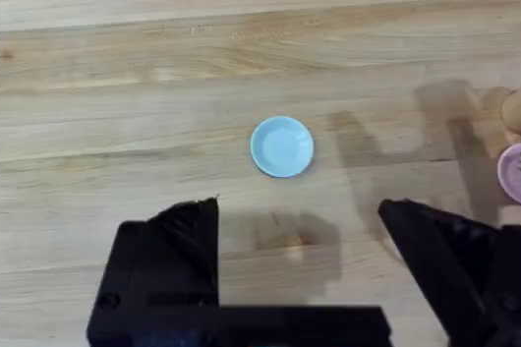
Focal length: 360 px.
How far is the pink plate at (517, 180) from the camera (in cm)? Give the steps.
True size ≈ 7.2 cm
Opposite edges: (516, 144), (516, 201)
Size in pixels = 201 - 144 = 57 px
Depth = focal length * true size / size in pixels = 360 * 7.2 / 57 = 45.5 cm
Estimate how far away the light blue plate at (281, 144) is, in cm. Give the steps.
True size ≈ 7.8 cm
Opposite edges: (251, 146), (313, 146)
Size in pixels = 313 - 251 = 62 px
Depth = focal length * true size / size in pixels = 360 * 7.8 / 62 = 45.3 cm
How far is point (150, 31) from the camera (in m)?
0.49
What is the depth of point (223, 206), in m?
0.45
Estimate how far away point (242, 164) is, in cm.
45.8
